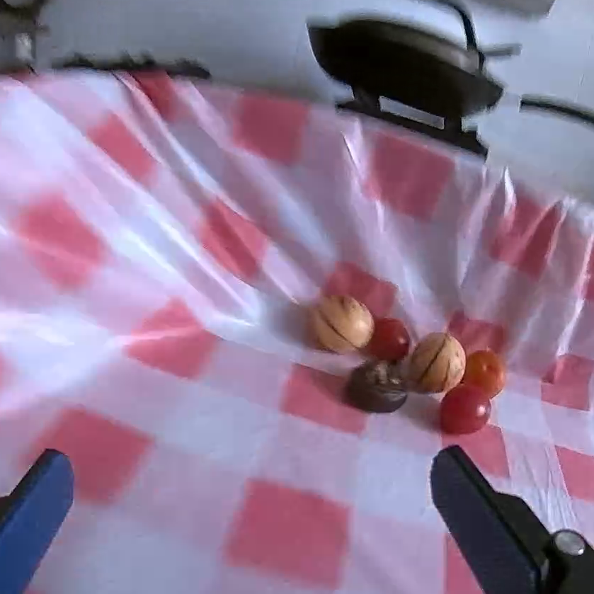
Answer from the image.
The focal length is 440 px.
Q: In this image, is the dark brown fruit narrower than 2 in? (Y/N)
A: Y.
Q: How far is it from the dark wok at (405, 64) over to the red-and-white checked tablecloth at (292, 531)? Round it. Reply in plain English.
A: approx 21 in
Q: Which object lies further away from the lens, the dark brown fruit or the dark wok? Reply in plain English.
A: The dark wok is further away.
